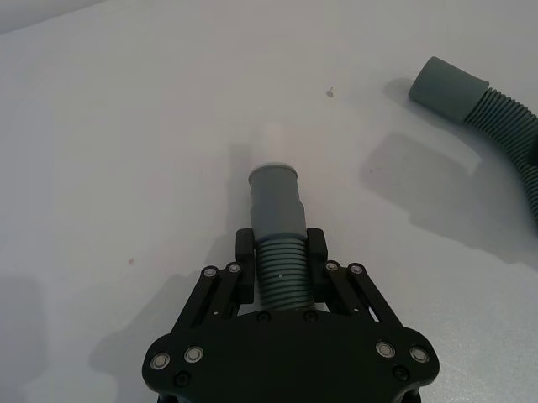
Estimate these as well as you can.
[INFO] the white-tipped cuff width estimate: 2.4cm
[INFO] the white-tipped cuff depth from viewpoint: 16.3cm
